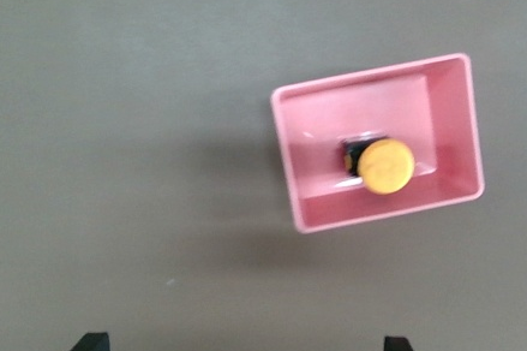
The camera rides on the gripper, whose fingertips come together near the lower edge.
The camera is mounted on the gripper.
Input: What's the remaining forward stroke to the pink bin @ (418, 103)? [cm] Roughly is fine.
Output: The pink bin @ (418, 103): 25 centimeters.
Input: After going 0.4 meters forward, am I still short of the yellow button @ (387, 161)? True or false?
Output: False.
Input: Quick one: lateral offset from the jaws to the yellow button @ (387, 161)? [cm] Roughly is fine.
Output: Something like 9 centimeters to the right.
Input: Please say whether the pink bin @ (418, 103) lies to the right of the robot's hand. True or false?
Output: True.
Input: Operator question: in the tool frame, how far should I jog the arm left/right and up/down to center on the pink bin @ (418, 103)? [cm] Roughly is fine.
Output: The gripper should go 13 centimeters to the right and 10 centimeters up.
